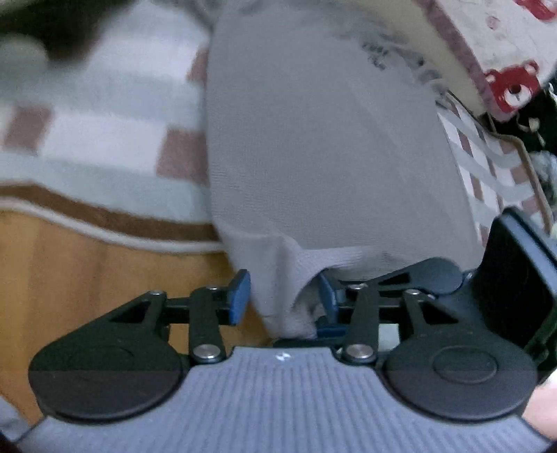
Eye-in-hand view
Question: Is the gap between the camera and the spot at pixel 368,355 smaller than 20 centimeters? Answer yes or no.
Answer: Yes

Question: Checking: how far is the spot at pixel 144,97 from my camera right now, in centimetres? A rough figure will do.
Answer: 27

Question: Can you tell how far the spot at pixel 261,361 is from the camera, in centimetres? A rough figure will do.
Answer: 6

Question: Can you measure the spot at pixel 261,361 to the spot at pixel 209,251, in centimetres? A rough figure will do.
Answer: 22

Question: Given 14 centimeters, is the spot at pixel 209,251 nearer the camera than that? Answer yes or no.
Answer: No

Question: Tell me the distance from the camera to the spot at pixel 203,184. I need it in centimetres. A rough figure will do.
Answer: 29

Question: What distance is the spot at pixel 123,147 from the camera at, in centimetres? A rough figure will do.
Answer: 25

